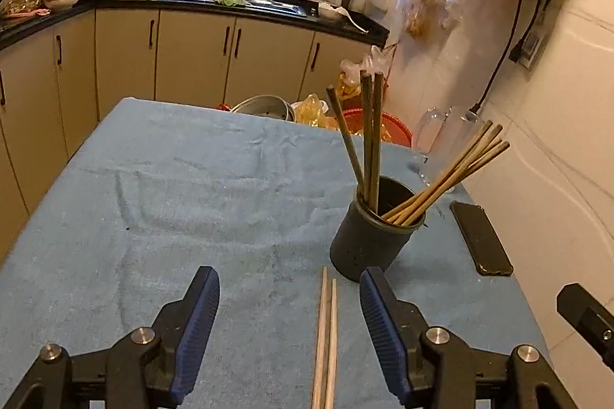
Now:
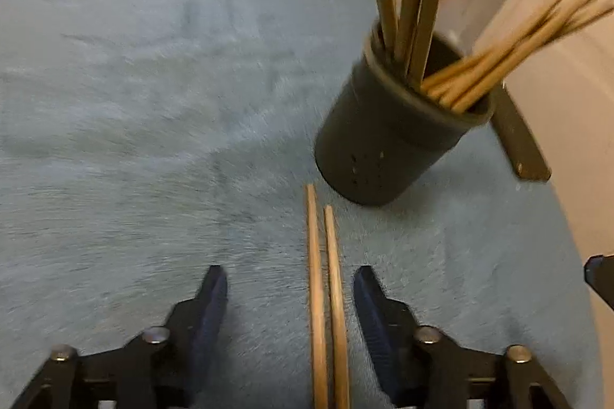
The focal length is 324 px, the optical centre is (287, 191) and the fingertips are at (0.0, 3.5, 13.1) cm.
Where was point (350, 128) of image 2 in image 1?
[347, 236]
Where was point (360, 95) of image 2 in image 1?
[350, 219]
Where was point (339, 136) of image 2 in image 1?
[342, 241]
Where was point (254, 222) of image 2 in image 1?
[292, 282]
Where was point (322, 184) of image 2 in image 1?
[332, 268]
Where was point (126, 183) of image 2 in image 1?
[225, 253]
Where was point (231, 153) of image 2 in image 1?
[283, 247]
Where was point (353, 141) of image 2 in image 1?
[348, 243]
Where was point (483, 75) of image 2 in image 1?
[419, 205]
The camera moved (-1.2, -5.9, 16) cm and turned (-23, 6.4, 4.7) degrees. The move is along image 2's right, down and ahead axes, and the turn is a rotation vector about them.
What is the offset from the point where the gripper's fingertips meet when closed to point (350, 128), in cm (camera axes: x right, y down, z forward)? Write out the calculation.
Same point in image 1: (347, 236)
Lens distortion: small
Without the rotation = (347, 236) rotated by (23, -6.4, -4.7) degrees = (309, 100)
Shift in x = 309 − 350 = -41 px
Pixels from centre = 309 − 287 = 22 px
Depth = (focal length × move right − pixels from centre × move ahead) ÷ shift = (324 × (-1.2) − 22 × 16) ÷ (-41) = (-388.8 − 352) ÷ (-41) = -740.8 ÷ (-41) = 18.1 cm
Right of the camera = (x − centre x) × depth ÷ focal length = (350 − 287) × 18.1 ÷ 324 = 3.5 cm
Down from the camera = (y − centre y) × depth ÷ focal length = (128 − 191) × 18.1 ÷ 324 = -3.5 cm
Offset = (right, down, depth) − fingertips = (3.5, -3.5, 18.1) − (0.0, 3.5, 13.1) = (3.5, -7.0, 5.0) cm
Would the fingertips close on that exact spot? no
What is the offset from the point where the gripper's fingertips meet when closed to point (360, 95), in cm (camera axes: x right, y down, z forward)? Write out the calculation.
Same point in image 1: (350, 219)
Lens distortion: small
Without the rotation = (350, 219) rotated by (23, -6.4, -4.7) degrees = (311, 82)
Shift in x = 311 − 360 = -49 px
Pixels from centre = 311 − 287 = 24 px
Depth = (focal length × move right − pixels from centre × move ahead) ÷ shift = (324 × (-1.2) − 24 × 16) ÷ (-49) = (-388.8 − 384) ÷ (-49) = -772.8 ÷ (-49) = 15.8 cm
Right of the camera ≈ 3.8 cm
Down from the camera ≈ -4.9 cm
Offset = (right, down, depth) − fingertips = (3.8, -4.9, 15.8) − (0.0, 3.5, 13.1) = (3.8, -8.4, 2.7) cm
Would the fingertips close on that exact spot? no
